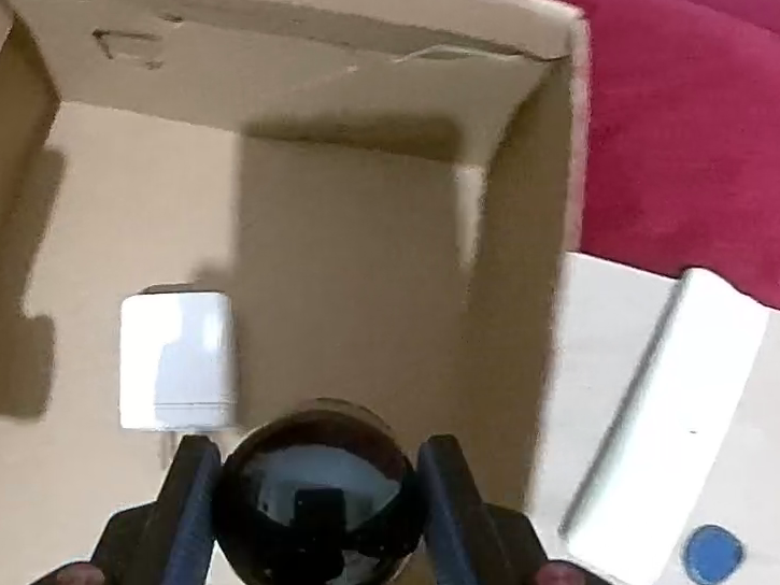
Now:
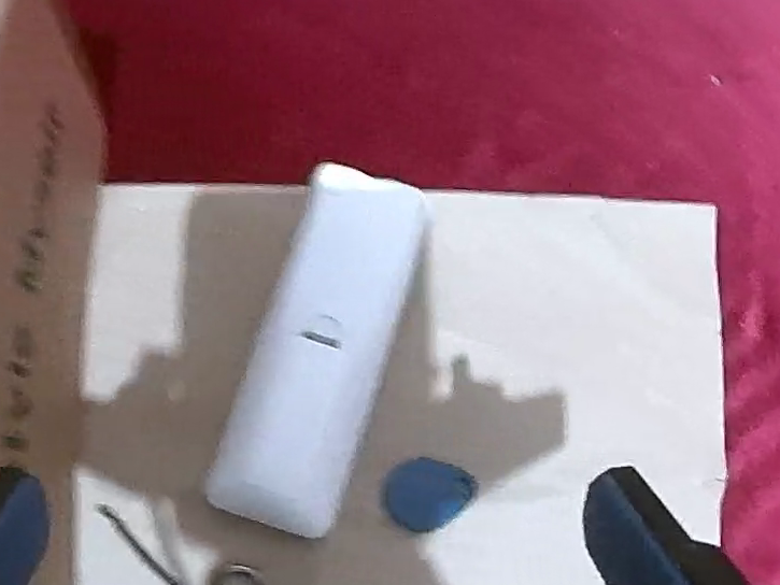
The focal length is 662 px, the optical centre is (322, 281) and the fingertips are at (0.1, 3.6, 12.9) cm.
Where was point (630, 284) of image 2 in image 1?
out of view
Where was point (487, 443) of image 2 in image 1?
[757, 520]
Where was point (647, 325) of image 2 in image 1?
out of view
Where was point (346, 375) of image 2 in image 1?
[694, 456]
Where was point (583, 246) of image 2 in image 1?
out of view
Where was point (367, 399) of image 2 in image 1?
[702, 477]
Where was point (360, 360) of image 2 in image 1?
[705, 445]
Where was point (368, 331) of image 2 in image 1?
[713, 422]
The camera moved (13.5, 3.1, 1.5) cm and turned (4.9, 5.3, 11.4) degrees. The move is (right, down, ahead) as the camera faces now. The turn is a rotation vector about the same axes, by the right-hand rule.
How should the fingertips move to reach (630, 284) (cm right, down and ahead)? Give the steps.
Same point in image 1: out of view, so can't triangulate
Estimated depth ≈ 24.9 cm
Right of the camera ≈ 12.6 cm
Down from the camera ≈ 0.1 cm
From the fingertips = (right, down, depth) − fingertips = (12.6, 0.1, 24.9) − (0.1, 3.6, 12.9) = (12.5, -3.5, 12.0) cm
Between the fingers? no
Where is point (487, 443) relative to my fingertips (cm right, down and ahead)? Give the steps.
Same point in image 1: (757, 520)
Lens distortion: too large to triangulate
Estimated depth ≈ 23.2 cm
Right of the camera ≈ 6.0 cm
Down from the camera ≈ 5.9 cm
From the fingertips = (right, down, depth) − fingertips = (6.0, 5.9, 23.2) − (0.1, 3.6, 12.9) = (5.9, 2.3, 10.3) cm
Between the fingers? no
